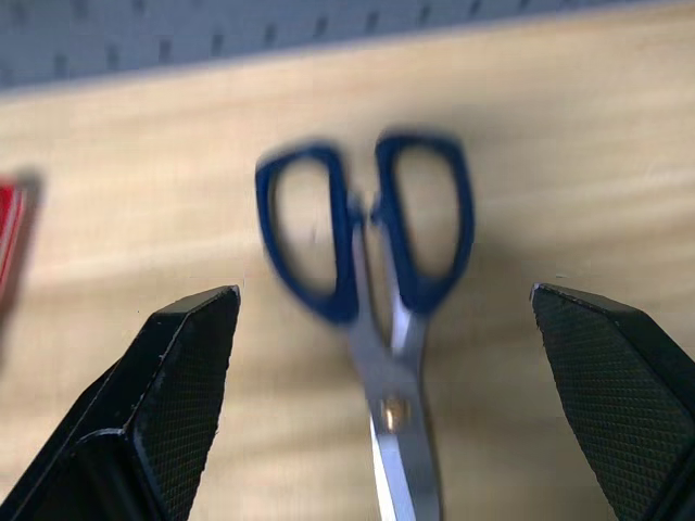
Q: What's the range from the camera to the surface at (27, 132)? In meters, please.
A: 0.212 m
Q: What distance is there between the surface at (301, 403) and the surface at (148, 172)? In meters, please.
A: 0.128 m
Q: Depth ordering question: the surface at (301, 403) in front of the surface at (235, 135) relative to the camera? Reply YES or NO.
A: YES
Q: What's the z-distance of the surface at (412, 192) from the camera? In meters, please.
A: 0.188 m
